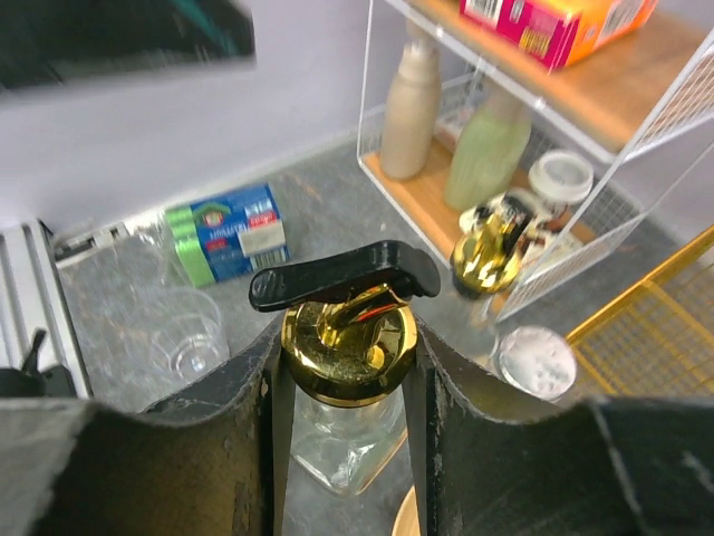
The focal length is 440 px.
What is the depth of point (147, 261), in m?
0.525
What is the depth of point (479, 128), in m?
0.476
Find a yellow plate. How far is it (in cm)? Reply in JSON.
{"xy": [407, 519], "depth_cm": 36.9}
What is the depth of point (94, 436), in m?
0.035
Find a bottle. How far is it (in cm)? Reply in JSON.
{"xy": [492, 144], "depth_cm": 48.0}
